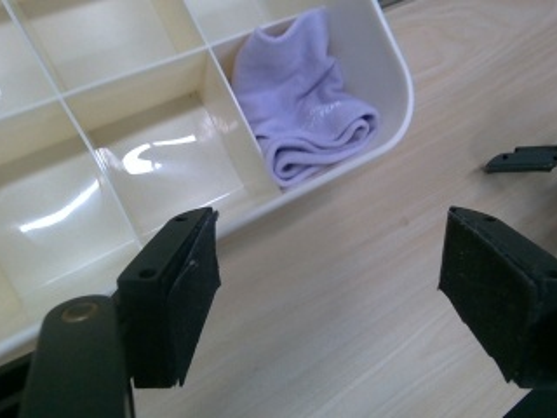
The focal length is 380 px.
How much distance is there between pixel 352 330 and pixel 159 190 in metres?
0.132

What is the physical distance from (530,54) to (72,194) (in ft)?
1.051

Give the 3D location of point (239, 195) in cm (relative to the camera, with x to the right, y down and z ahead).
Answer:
(-2.0, -0.7, 20.0)

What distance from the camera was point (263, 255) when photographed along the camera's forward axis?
203 millimetres

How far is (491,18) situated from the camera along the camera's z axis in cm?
26.5

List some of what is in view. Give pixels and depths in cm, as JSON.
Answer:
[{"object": "cream divider tray", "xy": [395, 94], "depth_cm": 15.0}, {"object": "lilac sock", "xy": [303, 93], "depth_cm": 17.9}]

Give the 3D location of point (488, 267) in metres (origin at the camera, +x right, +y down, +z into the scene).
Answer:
(0.044, 0.012, 0.078)

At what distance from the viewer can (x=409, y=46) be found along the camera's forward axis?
0.241m

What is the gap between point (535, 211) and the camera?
267 mm

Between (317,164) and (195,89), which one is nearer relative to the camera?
(317,164)

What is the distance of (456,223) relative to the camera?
9.0cm

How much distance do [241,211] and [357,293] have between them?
8.4 centimetres

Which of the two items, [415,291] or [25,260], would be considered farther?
[415,291]

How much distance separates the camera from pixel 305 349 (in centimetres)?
20.7

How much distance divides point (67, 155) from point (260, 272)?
108mm

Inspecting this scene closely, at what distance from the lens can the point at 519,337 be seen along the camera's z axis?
0.068 m

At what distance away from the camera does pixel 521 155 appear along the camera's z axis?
22.8cm

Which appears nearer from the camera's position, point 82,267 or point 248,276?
point 82,267
